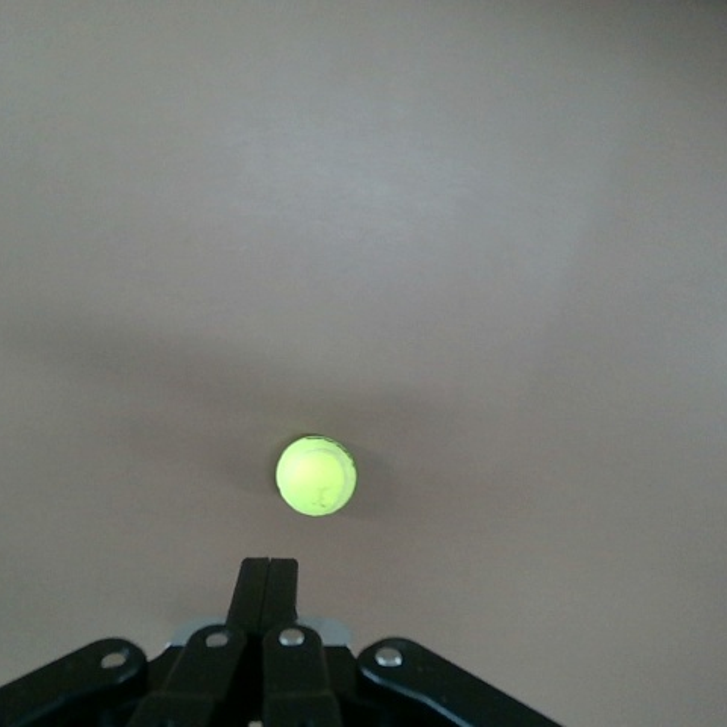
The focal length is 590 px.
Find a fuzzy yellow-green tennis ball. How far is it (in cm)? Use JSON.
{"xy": [315, 470], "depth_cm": 46.3}
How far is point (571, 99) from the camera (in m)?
0.47
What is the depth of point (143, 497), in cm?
52.2
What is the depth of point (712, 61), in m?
0.47
